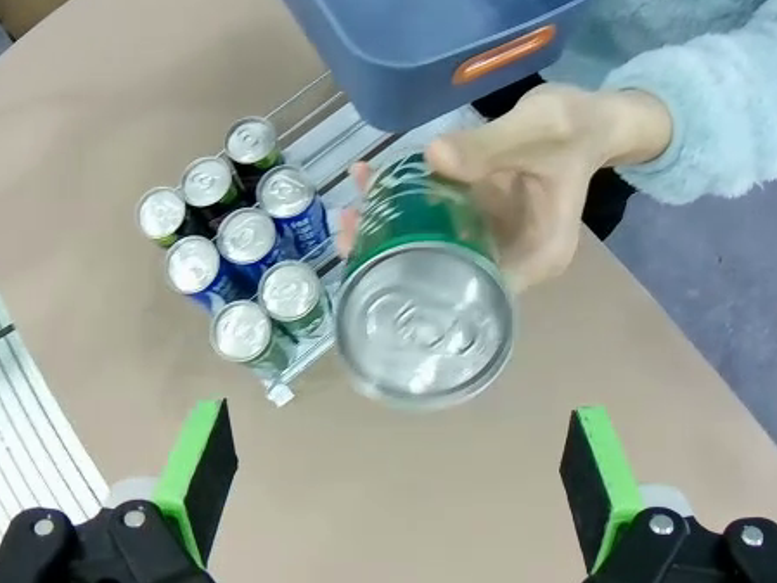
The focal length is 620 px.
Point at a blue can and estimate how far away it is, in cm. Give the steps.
Pixel: (288, 194)
Endpoints: (277, 225), (317, 195)
Size in the image = √((317 - 277)² + (225 - 195)²) = 50 px
Physical size ≈ 4.5 cm
Depth = focal length · physical size / size in the image = 620 · 4.5 / 50 = 55.8 cm
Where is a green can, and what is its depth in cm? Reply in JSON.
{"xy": [426, 300], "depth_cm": 21.4}
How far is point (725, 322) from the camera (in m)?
1.532
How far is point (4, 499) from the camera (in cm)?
72.9
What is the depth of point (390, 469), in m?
0.609
